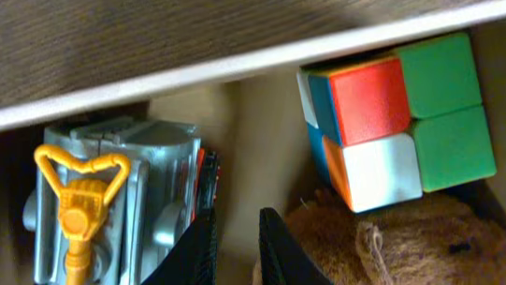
the colourful cube located at <452, 139> aperture needed: 25 mm
the brown plush toy depth: 98 mm
